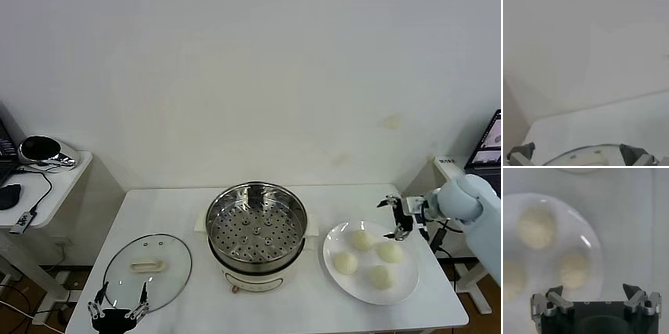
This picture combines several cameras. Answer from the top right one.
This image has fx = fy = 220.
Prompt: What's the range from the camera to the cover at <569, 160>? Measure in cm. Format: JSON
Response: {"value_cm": 47.5}

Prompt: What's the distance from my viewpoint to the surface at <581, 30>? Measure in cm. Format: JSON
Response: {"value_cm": 68.0}

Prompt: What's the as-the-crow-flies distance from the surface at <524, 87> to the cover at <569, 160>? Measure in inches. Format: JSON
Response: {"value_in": 13.5}

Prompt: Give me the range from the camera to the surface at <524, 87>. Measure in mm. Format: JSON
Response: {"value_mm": 732}

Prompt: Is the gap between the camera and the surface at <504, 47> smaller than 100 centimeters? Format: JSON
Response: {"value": true}

